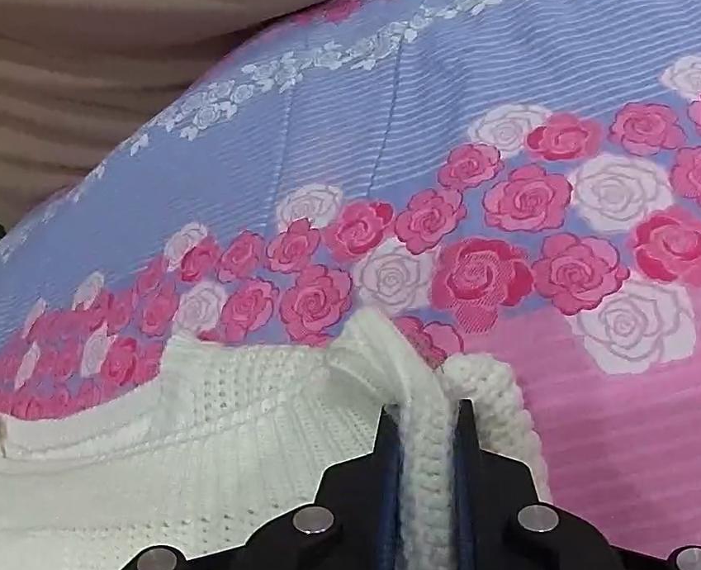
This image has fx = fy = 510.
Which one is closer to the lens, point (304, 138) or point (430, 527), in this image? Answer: Point (430, 527)
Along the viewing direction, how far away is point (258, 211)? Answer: 0.278 m
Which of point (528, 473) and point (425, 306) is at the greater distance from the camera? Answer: Point (425, 306)
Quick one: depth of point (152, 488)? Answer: 0.180 m
